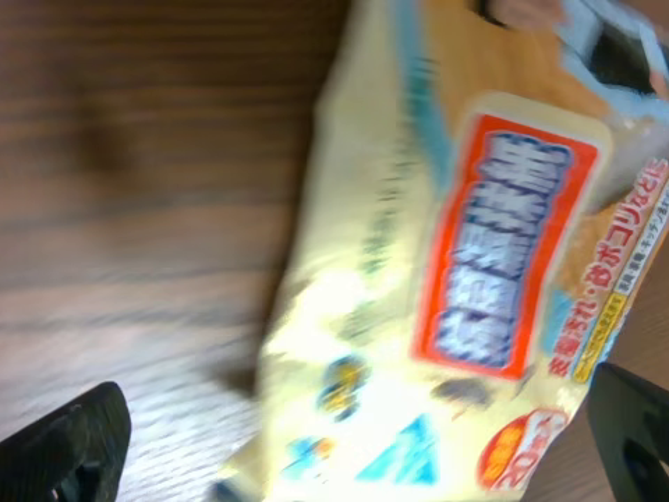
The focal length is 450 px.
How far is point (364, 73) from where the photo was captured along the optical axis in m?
0.14

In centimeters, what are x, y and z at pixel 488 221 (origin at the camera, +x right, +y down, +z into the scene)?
(5.1, -1.0, 14.7)

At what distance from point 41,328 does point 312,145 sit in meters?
0.11

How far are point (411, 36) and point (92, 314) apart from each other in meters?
0.14

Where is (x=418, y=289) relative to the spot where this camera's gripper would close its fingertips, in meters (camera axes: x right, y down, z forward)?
(0.025, -0.022, 0.053)

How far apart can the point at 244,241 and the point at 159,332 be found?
0.04 meters

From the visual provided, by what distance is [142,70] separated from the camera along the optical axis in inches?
5.69

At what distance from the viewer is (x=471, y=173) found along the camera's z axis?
14.3cm

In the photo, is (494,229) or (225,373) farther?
(225,373)

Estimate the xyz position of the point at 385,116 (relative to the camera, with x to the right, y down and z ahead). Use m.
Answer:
(0.016, -0.042, 0.142)

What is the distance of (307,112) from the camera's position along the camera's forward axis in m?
0.16

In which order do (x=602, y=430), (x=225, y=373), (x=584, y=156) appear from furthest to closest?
(x=225, y=373) > (x=584, y=156) > (x=602, y=430)

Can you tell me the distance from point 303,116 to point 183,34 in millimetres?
46

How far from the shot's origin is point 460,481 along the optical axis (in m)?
0.16

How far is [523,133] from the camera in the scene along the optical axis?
140 millimetres

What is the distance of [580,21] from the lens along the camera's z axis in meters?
0.13

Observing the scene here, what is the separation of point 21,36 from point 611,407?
0.588 feet

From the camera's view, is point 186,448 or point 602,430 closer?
point 602,430

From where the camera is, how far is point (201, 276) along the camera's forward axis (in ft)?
0.53

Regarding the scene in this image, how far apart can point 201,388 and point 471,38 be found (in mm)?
151

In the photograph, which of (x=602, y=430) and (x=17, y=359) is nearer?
(x=602, y=430)

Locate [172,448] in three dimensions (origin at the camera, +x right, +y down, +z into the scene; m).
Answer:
(-0.061, 0.074, 0.172)

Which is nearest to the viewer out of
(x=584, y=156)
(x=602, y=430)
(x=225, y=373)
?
(x=602, y=430)

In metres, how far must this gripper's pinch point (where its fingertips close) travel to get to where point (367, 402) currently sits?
0.06

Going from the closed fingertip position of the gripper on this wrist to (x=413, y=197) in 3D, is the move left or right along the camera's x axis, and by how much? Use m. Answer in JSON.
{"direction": "right", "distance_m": 0.023}

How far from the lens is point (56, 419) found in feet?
0.26

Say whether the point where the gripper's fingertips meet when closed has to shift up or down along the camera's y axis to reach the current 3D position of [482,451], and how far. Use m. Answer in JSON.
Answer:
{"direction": "down", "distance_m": 0.038}
